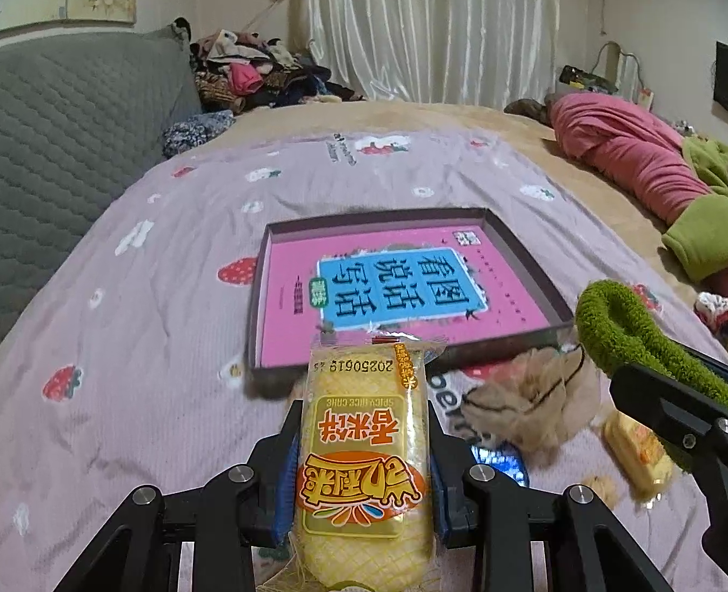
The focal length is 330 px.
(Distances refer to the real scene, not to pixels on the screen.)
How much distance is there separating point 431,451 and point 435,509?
18 millimetres

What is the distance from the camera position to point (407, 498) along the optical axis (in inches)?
2.91

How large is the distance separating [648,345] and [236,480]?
0.145m

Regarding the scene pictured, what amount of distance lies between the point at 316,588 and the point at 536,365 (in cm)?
22.1

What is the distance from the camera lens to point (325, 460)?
83mm

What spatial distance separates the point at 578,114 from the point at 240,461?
41.90 inches

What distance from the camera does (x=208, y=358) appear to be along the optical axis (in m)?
0.284

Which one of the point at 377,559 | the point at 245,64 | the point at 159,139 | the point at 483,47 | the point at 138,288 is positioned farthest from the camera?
the point at 483,47

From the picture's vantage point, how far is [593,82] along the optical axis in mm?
2022

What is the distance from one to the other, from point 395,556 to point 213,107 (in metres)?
1.811

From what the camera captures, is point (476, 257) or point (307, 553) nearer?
point (307, 553)

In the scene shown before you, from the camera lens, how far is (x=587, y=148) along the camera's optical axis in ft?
2.328

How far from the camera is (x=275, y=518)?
0.063 metres

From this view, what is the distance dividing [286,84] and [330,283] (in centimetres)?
164.8

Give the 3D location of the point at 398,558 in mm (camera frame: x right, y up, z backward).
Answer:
(9, -65, -64)

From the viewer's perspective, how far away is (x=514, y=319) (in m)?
0.318

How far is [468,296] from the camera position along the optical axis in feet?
1.135

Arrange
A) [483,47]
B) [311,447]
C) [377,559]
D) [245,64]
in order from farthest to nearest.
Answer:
[483,47] → [245,64] → [311,447] → [377,559]

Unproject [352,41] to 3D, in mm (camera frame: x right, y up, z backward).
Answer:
(-85, 1806, -1860)

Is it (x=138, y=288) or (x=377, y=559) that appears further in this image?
(x=138, y=288)

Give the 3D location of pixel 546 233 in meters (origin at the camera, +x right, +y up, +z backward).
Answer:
(0.275, 0.099, -0.448)

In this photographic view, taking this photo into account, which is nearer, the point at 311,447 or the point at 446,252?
the point at 311,447

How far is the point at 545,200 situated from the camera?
0.530 meters
